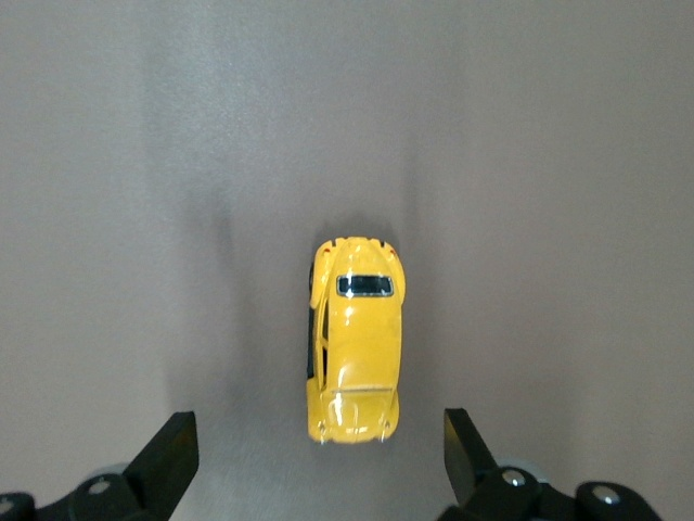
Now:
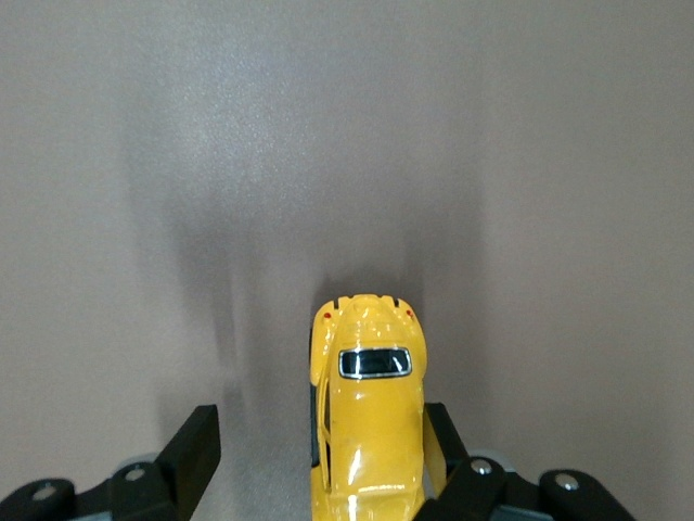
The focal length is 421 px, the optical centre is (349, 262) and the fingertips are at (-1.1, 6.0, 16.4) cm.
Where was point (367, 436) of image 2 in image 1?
[356, 342]
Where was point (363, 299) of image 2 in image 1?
[356, 239]
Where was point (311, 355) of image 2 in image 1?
[312, 284]
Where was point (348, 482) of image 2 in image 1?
[339, 381]
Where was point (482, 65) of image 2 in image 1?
[458, 55]
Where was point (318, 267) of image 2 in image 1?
[318, 216]
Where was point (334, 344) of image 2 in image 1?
[332, 271]
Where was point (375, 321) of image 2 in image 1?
[365, 255]
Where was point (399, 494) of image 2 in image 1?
[379, 395]
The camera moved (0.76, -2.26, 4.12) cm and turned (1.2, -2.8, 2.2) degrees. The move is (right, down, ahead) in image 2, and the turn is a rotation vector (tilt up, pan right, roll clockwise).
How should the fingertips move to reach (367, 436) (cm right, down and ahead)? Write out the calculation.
Same point in image 1: (356, 342)
Lens distortion: small
Corrected for the turn = (356, 342) rotated by (-1.2, 2.8, -2.2) degrees = (380, 351)
Parallax in y = 351 - 436 = -85 px
Pixels from centre = 351 - 262 = 89 px
Depth = (focal length * move down - pixels from centre * move ahead) / parallax = (421 * (-2.26) - 89 * 4.12) / (-85) = (-951.46 - 366.68) / (-85) = -1318.14 / (-85) = 15.5 cm
Right of the camera = (x - centre x) * depth / focal length = (367 - 349) * 15.5 / 421 = 0.7 cm
Down from the camera = (y - centre y) * depth / focal length = (436 - 262) * 15.5 / 421 = 6.4 cm
Offset = (right, down, depth) - fingertips = (0.7, 6.4, 15.5) - (-1.1, 6.0, 16.4) = (1.8, 0.4, -0.9) cm
If I closed now, would that point be between the fingertips? yes
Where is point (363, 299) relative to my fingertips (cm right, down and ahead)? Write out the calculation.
Same point in image 1: (356, 239)
Lens distortion: small
Corrected for the turn = (356, 239) rotated by (-1.2, 2.8, -2.2) degrees = (376, 247)
Parallax in y = 247 - 299 = -52 px
Pixels from centre = 247 - 262 = -15 px
Depth = (focal length * move down - pixels from centre * move ahead) / parallax = (421 * (-2.26) - (-15) * 4.12) / (-52) = (-951.46 - (-61.8)) / (-52) = -889.66 / (-52) = 17.1 cm
Right of the camera = (x - centre x) * depth / focal length = (363 - 349) * 17.1 / 421 = 0.6 cm
Down from the camera = (y - centre y) * depth / focal length = (299 - 262) * 17.1 / 421 = 1.5 cm
Offset = (right, down, depth) - fingertips = (0.6, 1.5, 17.1) - (-1.1, 6.0, 16.4) = (1.7, -4.5, 0.7) cm
If I closed now, would that point be between the fingertips? no
